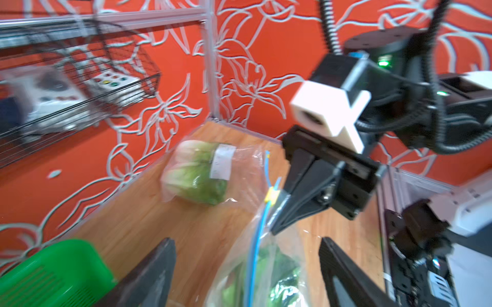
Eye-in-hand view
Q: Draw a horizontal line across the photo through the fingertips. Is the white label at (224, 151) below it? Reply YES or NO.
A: NO.
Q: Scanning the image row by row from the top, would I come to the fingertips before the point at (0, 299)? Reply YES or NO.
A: YES.
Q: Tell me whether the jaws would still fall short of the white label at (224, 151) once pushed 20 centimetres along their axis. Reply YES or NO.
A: YES.
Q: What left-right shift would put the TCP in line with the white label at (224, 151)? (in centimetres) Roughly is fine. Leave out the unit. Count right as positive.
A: -7
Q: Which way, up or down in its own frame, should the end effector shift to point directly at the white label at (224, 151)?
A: down
